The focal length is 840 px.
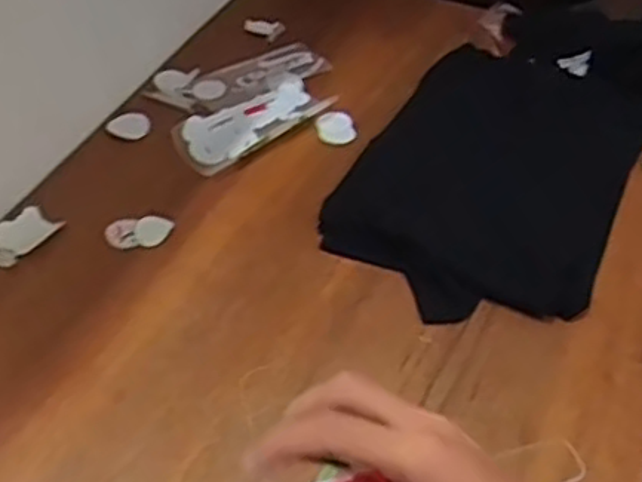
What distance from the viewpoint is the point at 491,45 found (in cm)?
154.1

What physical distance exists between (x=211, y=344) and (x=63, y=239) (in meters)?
0.290

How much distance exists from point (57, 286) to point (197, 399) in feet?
0.863

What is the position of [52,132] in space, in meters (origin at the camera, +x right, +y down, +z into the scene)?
(-0.390, -0.156, 1.293)

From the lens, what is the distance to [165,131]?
137.2 centimetres

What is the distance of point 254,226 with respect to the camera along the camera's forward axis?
3.975ft

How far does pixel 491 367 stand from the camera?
1.021 meters

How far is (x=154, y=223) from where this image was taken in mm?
1197

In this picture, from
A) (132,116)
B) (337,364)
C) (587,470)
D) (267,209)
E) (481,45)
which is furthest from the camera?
(481,45)

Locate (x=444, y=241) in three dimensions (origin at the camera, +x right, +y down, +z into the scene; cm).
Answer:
(16.6, 0.1, 111.5)

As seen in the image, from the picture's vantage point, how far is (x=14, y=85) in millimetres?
1231

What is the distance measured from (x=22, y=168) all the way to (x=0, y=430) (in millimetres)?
438

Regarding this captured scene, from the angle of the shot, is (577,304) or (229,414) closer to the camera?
(229,414)

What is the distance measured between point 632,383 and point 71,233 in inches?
30.15

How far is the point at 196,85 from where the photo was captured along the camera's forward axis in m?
1.458

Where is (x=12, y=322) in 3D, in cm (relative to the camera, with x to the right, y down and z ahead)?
(-37.3, 10.2, 105.5)

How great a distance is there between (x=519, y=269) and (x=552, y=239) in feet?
0.218

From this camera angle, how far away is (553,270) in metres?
1.088

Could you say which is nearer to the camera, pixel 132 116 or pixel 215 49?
pixel 132 116

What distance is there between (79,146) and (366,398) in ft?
3.464

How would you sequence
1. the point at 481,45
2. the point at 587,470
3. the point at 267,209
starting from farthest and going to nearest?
the point at 481,45 → the point at 267,209 → the point at 587,470

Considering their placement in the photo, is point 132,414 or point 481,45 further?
point 481,45

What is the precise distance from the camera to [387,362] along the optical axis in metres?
1.026
